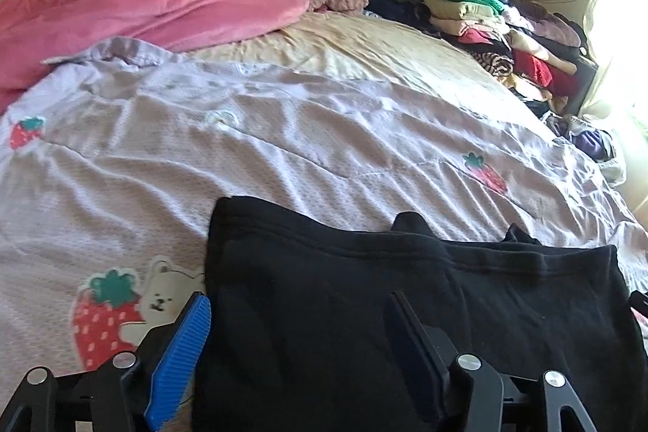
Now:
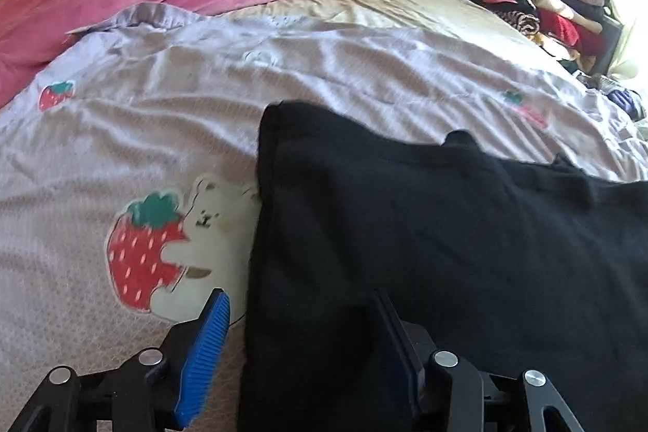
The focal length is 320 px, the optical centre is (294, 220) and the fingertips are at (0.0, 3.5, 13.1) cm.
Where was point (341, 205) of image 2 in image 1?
[279, 307]
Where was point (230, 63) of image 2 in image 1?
[193, 124]
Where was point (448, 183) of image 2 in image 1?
[388, 276]
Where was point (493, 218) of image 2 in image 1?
[429, 311]
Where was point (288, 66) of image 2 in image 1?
[249, 131]
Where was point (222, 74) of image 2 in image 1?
[184, 136]
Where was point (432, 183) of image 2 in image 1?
[372, 277]
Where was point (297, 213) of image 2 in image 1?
[238, 314]
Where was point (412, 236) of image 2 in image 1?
[349, 333]
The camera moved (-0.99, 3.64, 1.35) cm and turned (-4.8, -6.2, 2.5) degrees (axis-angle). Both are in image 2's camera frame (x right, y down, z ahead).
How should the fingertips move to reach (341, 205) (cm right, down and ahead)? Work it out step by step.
Match in image 1: (279, 307)
Lens distortion: small
With the camera's turn undone = (279, 307) rotated by (4.8, 6.2, -2.5) degrees = (317, 279)
Shift in y = 279 − 205 = 74 px
Pixels from centre = 279 − 220 = 59 px
Depth = (focal length × move down − pixels from centre × move ahead) / shift = (320 × 3.64 − 59 × 1.35) / 74 = (1164.8 − 79.65) / 74 = 1085.15 / 74 = 14.7 cm
Right of the camera = (x − centre x) × depth / focal length = (341 − 294) × 14.7 / 320 = 2.2 cm
Down from the camera = (y − centre y) × depth / focal length = (205 − 220) × 14.7 / 320 = -0.7 cm
Offset = (right, down, depth) − fingertips = (2.2, -0.7, 14.7) − (0.0, 3.5, 13.1) = (2.2, -4.2, 1.6) cm
Between the fingers? no
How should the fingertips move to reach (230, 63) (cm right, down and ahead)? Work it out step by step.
Match in image 1: (193, 124)
Lens distortion: too large to triangulate
Estimated depth ≈ 27.5 cm
Right of the camera ≈ -6.1 cm
Down from the camera ≈ -14.9 cm
Offset = (right, down, depth) − fingertips = (-6.1, -14.9, 27.5) − (0.0, 3.5, 13.1) = (-6.1, -18.4, 14.4) cm
Between the fingers? no
